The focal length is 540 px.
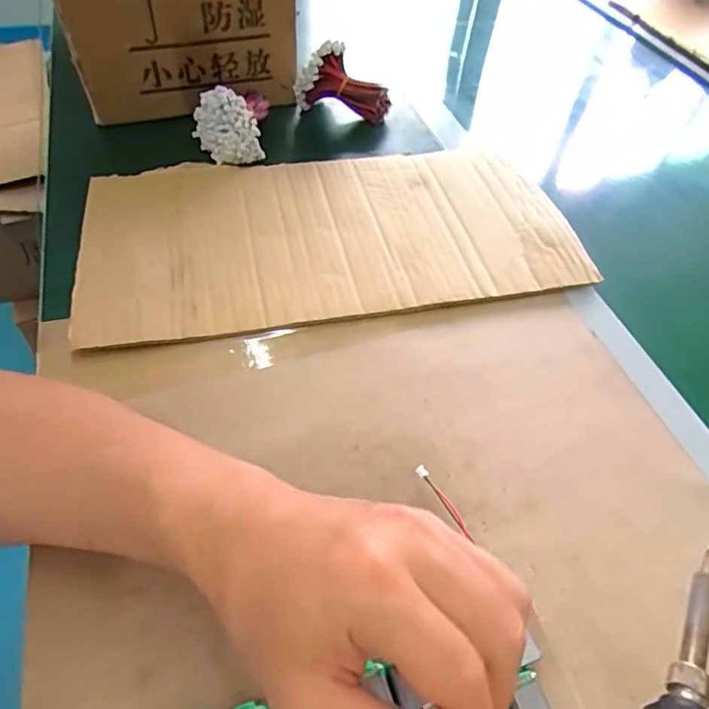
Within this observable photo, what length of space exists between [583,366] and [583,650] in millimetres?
197

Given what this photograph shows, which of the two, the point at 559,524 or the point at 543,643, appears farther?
the point at 559,524

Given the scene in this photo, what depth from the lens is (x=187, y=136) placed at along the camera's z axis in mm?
560

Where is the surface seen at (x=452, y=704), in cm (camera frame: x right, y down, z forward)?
(3.2, 11.4, 17.5)

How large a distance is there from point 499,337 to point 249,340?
189 millimetres

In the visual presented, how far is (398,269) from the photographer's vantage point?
450 mm

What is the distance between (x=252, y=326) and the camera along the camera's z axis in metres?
0.402

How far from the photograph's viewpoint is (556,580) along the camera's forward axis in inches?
12.05

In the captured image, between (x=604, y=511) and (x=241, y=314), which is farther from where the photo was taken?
(x=241, y=314)

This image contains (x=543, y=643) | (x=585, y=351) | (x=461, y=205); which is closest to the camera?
(x=543, y=643)

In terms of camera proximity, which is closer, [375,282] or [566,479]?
[566,479]

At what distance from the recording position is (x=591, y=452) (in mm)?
358

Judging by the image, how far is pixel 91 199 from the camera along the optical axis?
47.4 centimetres

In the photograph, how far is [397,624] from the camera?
6.74 inches

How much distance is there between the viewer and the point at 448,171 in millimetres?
534

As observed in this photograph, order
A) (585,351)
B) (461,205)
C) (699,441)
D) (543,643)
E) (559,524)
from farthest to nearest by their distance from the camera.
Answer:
1. (461,205)
2. (585,351)
3. (699,441)
4. (559,524)
5. (543,643)

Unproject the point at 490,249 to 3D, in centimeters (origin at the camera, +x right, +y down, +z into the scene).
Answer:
(11.8, -9.1, 46.8)

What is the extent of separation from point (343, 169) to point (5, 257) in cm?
75.6

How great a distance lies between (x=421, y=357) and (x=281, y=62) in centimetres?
37.7

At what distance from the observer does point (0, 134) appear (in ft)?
3.659

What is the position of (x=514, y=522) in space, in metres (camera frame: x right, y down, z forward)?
(0.097, 0.102, 0.326)

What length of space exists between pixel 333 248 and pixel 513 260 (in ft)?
0.510

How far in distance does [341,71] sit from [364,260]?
0.833 ft
